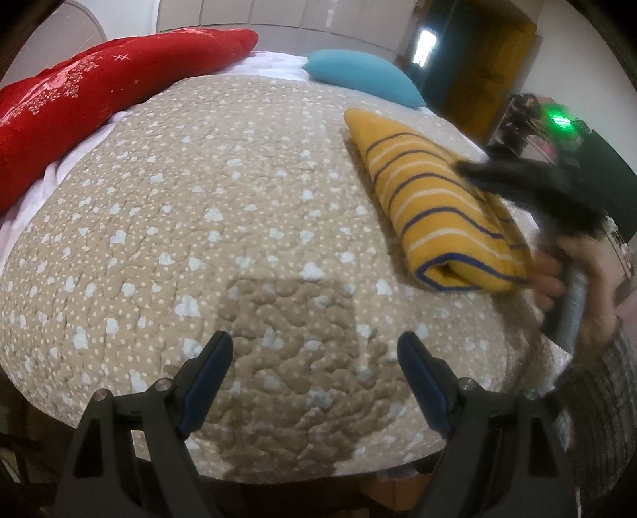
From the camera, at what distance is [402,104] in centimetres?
65.3

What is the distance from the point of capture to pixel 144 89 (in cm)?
32.4

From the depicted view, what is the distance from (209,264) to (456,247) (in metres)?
0.185

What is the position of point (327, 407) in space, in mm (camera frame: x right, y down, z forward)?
(7, 88, 135)

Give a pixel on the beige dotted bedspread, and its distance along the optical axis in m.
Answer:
(223, 223), 0.198 m

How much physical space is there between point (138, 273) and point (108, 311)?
0.039m

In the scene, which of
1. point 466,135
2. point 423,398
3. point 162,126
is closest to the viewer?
point 423,398

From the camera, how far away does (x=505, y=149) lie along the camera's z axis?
59.95 inches

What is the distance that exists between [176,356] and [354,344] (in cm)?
11.7

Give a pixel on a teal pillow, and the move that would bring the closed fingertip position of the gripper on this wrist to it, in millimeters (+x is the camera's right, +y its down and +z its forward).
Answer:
(362,76), offset (152, -643, 469)

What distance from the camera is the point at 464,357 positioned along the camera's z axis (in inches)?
6.87

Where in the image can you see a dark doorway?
[458, 48]

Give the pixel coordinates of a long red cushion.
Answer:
[92, 104]

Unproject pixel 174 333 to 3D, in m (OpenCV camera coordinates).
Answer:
(-0.089, 0.043, 0.132)

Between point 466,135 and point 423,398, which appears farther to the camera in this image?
point 466,135

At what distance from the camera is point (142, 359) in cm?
11.6

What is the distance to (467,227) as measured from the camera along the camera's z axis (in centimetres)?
17.3

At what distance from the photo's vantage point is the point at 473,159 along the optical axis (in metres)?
0.492

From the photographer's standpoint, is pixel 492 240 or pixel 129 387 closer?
pixel 129 387

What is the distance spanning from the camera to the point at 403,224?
0.187m

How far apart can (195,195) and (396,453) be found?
0.282 m
